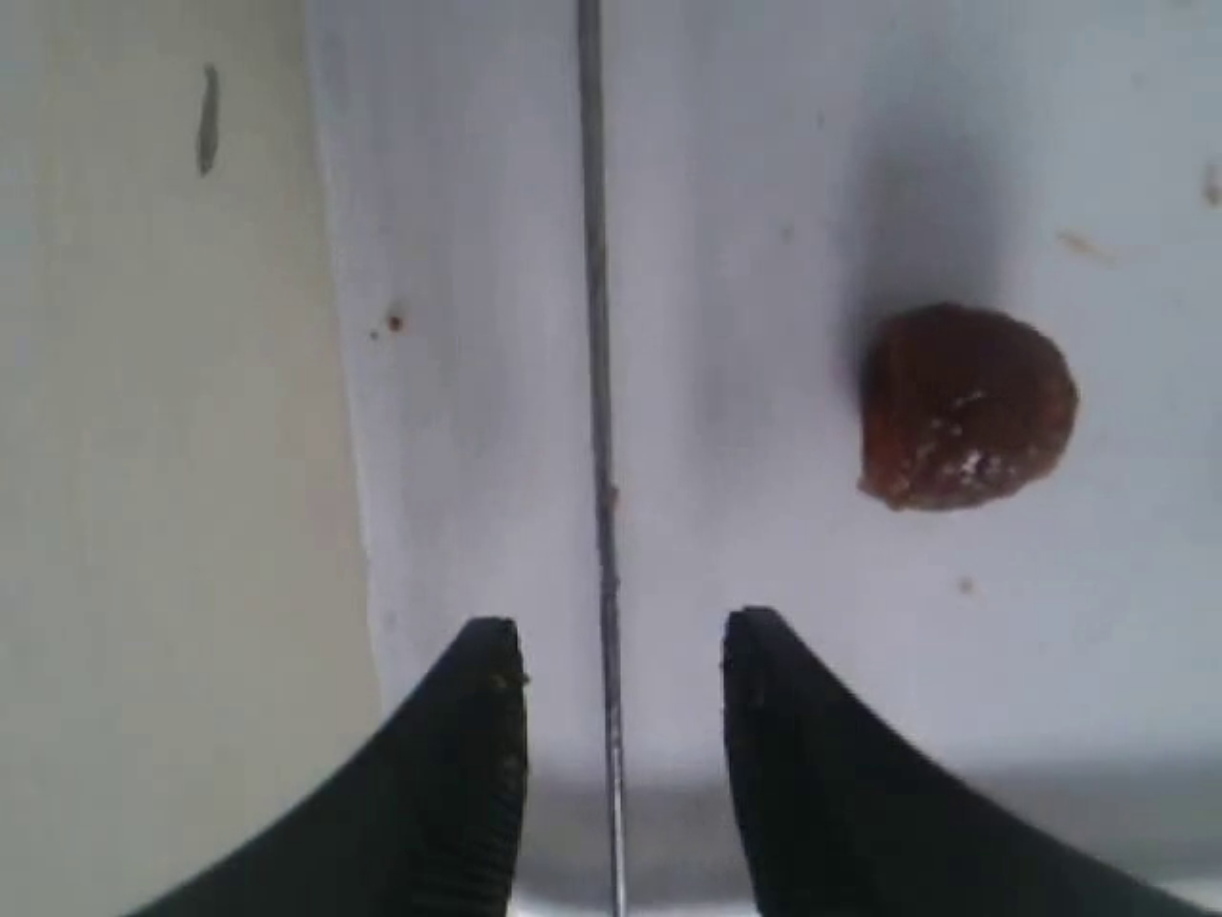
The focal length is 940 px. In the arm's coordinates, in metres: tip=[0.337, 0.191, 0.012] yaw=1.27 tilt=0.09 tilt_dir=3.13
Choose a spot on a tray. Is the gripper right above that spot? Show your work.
Tray: pixel (833, 163)
Going straight down, the gripper lands at: (619, 602)
Gap right in the picture ≈ 0.027 m
Gap up in the picture ≈ 0.064 m
Picture right, in the arm's axes = (cos(yaw), sin(yaw)) = (cos(1.27), sin(1.27)) = (0.296, 0.955)
Picture up, in the arm's axes = (-sin(yaw), cos(yaw)) = (-0.955, 0.296)
Move = gap right × picture right + gap up × picture up = 0.027 × (0.296, 0.955) + 0.064 × (-0.955, 0.296) = (-0.053, 0.045) m
Goal = tip + move = (0.337, 0.191) + (-0.053, 0.045) = (0.284, 0.236) m
Distance to move = √((-0.053)² + 0.045²) = 0.070 m
Lined up (within 0.02 m)? 0.070 ≥ 0.02, so no
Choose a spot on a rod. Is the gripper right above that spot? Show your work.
Rod: pixel (583, 75)
Going straight down, the gripper lands at: (619, 602)
Gap right in the picture ≈ -0.007 m
Gap up in the picture ≈ 0.074 m
Picture right, in the arm's axes = (cos(yaw), sin(yaw)) = (cos(1.27), sin(1.27)) = (0.296, 0.955)
Picture up, in the arm's axes = (-sin(yaw), cos(yaw)) = (-0.955, 0.296)
Move = gap right × picture right + gap up × picture up = -0.007 × (0.296, 0.955) + 0.074 × (-0.955, 0.296) = (-0.073, 0.015) m
Goal = tip + move = (0.337, 0.191) + (-0.073, 0.015) = (0.264, 0.206) m
Distance to move = √((-0.073)² + 0.015²) = 0.075 m
Lined up (within 0.02 m)? 0.075 ≥ 0.02, so no
